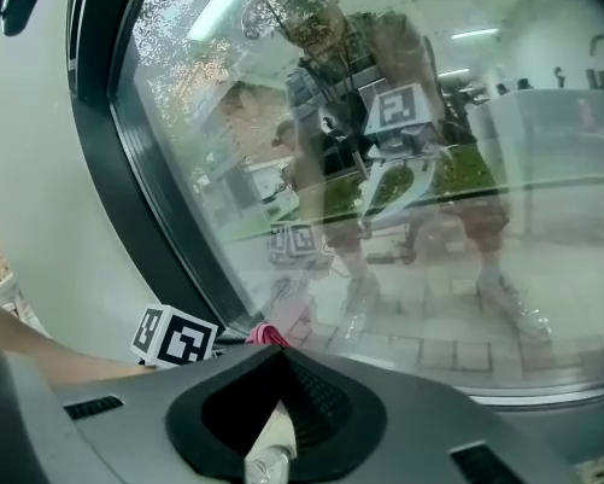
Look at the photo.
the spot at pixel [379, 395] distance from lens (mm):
49
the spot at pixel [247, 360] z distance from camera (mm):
74
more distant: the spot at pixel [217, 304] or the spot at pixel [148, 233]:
spot at pixel [217, 304]
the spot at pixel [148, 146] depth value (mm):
343
